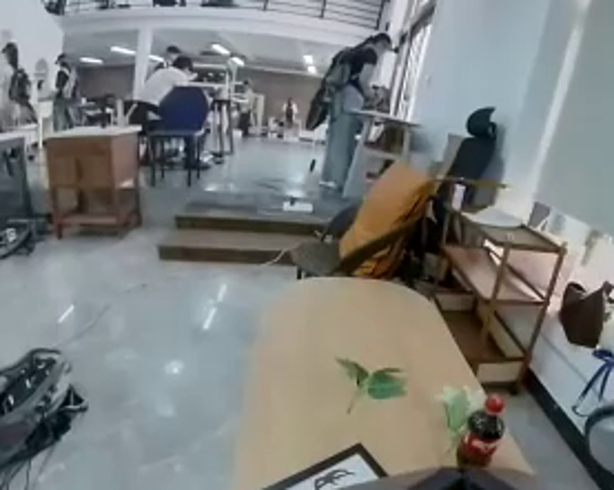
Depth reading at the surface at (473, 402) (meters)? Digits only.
0.55
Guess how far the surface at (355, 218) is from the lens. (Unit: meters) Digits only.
1.59
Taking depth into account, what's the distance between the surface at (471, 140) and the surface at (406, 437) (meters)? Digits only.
1.85
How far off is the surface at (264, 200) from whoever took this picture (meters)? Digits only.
2.95
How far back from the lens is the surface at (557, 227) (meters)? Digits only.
1.60
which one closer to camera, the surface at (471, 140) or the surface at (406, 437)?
surface at (406, 437)
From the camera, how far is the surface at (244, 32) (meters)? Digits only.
5.39
